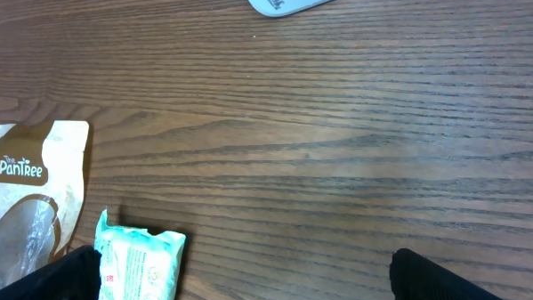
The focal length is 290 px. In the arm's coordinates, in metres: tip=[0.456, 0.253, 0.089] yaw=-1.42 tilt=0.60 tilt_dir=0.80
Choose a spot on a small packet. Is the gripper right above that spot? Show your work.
Small packet: pixel (141, 255)
Where the gripper would land: (309, 216)
Offset right in the image ≈ -0.113 m
Offset up in the image ≈ -0.031 m
Image right, in the arm's axes = (cos(yaw), sin(yaw)) = (cos(-1.42), sin(-1.42)) = (0.150, -0.989)
Image up, in the arm's axes = (-sin(yaw), cos(yaw)) = (0.989, 0.150)
Move = offset right · image right + offset up · image up = -0.113 · (0.150, -0.989) + (-0.031) · (0.989, 0.150) = (-0.048, 0.107) m
Target = tip + move = (0.456, 0.253) + (-0.048, 0.107) = (0.408, 0.360) m
Distance to move = √((-0.048)² + 0.107²) = 0.117 m
Lined up (within 0.02 m)? 0.117 ≥ 0.02, so no
